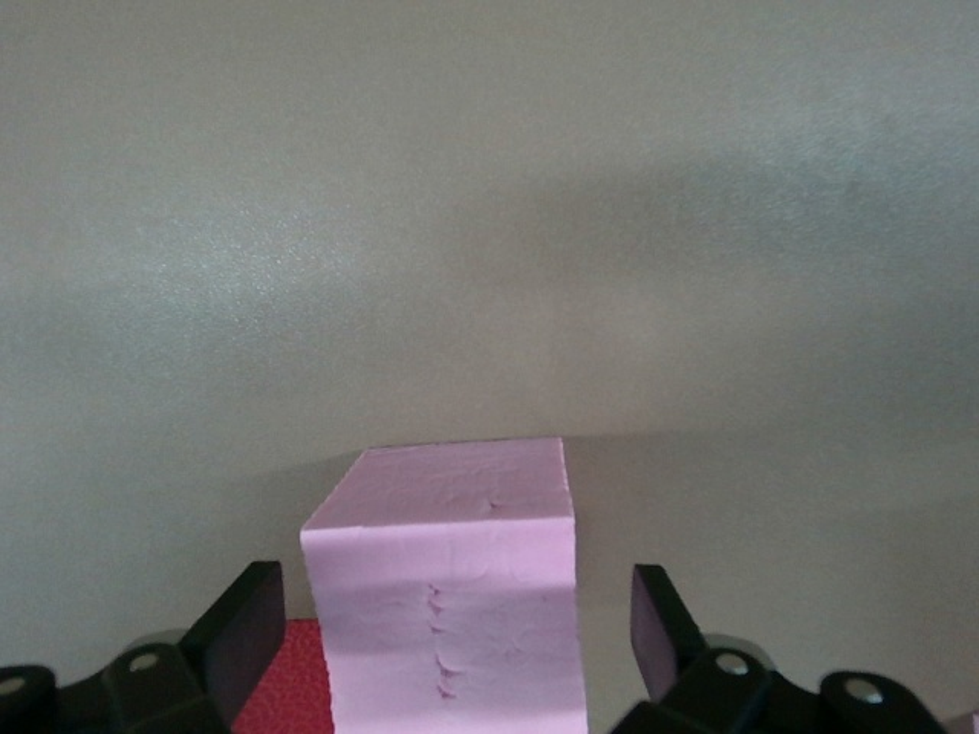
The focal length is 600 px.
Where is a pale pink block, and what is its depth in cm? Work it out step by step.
Position in the image: (439, 546)
Endpoints: (316, 601), (574, 584)
Size in pixels = sqrt((574 - 316)^2 + (601 - 584)^2) = 259 px
True size ≈ 6.0 cm
Distance = focal length * true size / size in pixels = 600 * 6.0 / 259 = 13.9 cm
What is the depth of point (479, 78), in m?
0.168
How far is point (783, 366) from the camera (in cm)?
18.1
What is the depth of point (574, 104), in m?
0.168
